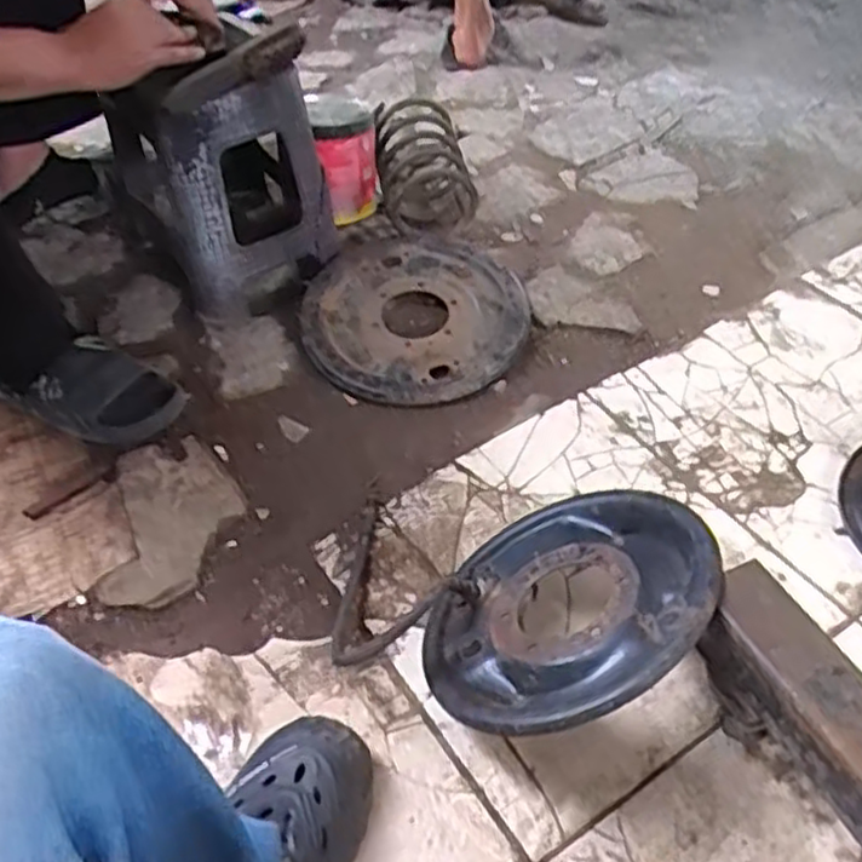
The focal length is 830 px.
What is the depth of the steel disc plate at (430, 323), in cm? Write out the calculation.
Edge pixels: (299, 321), (532, 321)
Actual span ≈ 32.2 cm
Span in the image = 532 - 299 = 233 px
Depth = focal length × actual span / span in the image = 830 × 32.2 / 233 = 114.7 cm
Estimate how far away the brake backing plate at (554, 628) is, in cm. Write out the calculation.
Edge pixels: (430, 691), (712, 533)
Actual span ≈ 28.7 cm
Span in the image = √((712 - 430)² + (691 - 533)²) = 323 px
Depth = focal length × actual span / span in the image = 830 × 28.7 / 323 = 73.7 cm
